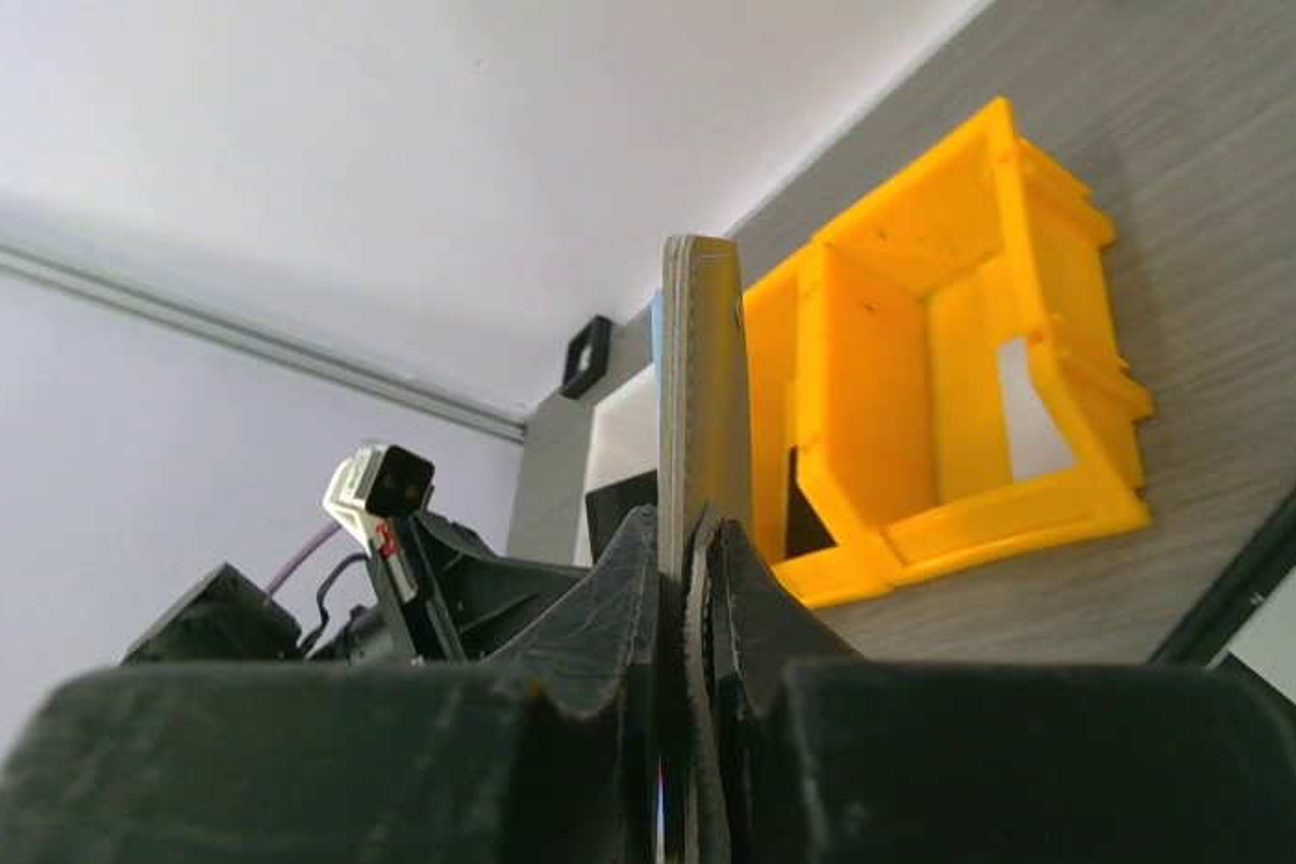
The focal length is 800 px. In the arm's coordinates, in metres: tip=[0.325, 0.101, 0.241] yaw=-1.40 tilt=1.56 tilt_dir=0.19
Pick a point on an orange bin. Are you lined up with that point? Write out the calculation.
Orange bin: at (948, 402)
Going straight down, the gripper lands at: (1277, 748)
Error right in the picture ≈ -0.077 m
Error up in the picture ≈ 0.190 m
Picture right, in the arm's axes = (cos(yaw), sin(yaw)) = (cos(-1.40), sin(-1.40)) = (0.170, -0.985)
Picture up, in the arm's axes = (-sin(yaw), cos(yaw)) = (0.985, 0.170)
Move = error right × picture right + error up × picture up = -0.077 × (0.170, -0.985) + 0.190 × (0.985, 0.170) = (0.174, 0.108) m
Goal = tip + move = (0.325, 0.101) + (0.174, 0.108) = (0.499, 0.209) m
Length of the move = √(0.174² + 0.108²) = 0.205 m
Lined up (within 0.02 m)? 0.205 ≥ 0.02, so no
